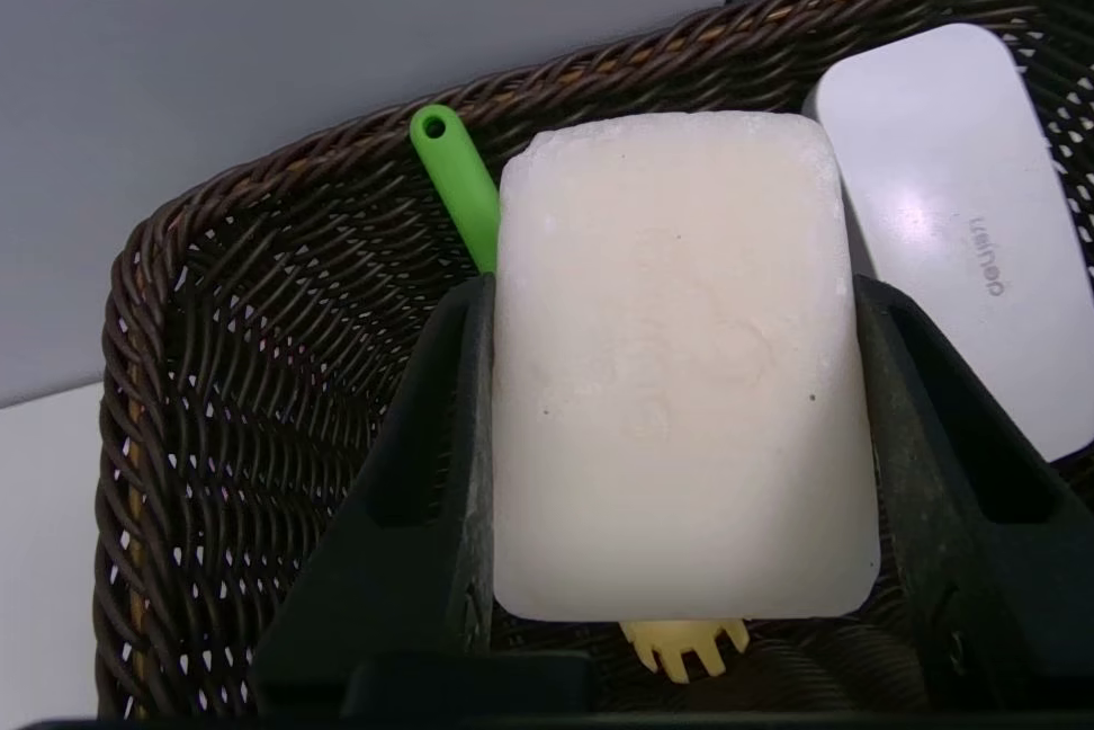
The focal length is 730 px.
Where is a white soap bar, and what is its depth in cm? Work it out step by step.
Pixel: (686, 506)
Edge pixels: (678, 114), (687, 617)
Span in the image = √((687 - 678)² + (617 - 114)²) = 503 px
Actual span ≈ 7.7 cm
Depth = focal length × actual span / span in the image = 730 × 7.7 / 503 = 11.2 cm
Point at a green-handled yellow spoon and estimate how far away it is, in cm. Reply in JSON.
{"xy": [445, 148], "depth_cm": 19.1}
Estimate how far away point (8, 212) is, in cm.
22.6
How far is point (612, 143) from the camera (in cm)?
11.7
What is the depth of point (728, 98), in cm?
22.0
